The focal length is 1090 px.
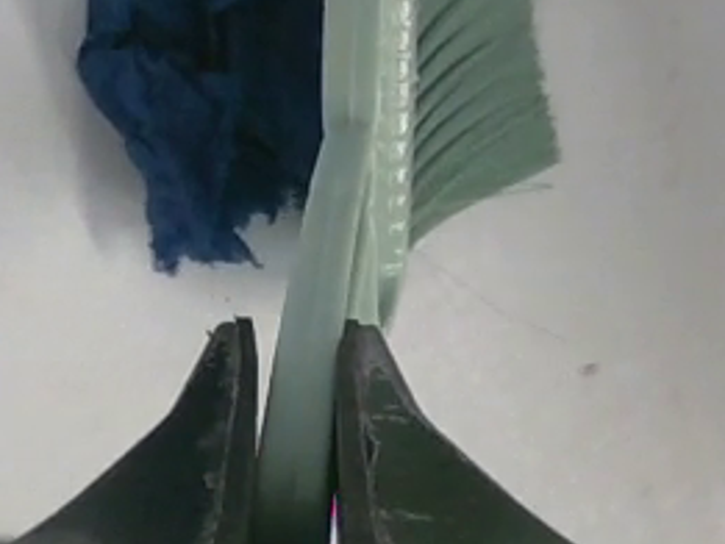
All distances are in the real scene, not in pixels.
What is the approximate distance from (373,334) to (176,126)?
94 millimetres

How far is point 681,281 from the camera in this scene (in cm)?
31.4

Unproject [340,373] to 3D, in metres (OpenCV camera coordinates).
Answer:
(-0.003, 0.011, 0.126)

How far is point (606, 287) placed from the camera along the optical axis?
0.30m

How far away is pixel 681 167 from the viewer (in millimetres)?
305

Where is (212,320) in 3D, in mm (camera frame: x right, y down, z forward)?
(-34, 11, 243)

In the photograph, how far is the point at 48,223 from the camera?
0.722 feet

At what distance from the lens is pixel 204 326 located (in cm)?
24.2

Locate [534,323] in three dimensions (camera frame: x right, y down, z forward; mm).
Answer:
(45, 13, 290)

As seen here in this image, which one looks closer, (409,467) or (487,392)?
(409,467)

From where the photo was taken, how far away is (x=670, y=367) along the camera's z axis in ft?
1.04

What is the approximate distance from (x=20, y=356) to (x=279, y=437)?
119mm

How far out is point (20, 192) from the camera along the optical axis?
216 mm

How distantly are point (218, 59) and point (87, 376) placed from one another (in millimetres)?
73

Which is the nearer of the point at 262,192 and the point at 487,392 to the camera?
the point at 262,192

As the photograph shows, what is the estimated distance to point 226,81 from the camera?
0.712 feet

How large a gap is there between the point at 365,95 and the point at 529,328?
13.9 centimetres

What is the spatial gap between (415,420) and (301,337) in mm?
29

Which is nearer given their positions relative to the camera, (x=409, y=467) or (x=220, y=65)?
(x=409, y=467)

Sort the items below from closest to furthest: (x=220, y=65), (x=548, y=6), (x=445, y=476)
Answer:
(x=445, y=476), (x=220, y=65), (x=548, y=6)

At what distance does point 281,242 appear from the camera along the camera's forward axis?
244mm

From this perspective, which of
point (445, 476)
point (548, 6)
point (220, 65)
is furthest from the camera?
point (548, 6)

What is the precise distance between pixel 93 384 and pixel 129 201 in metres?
0.04
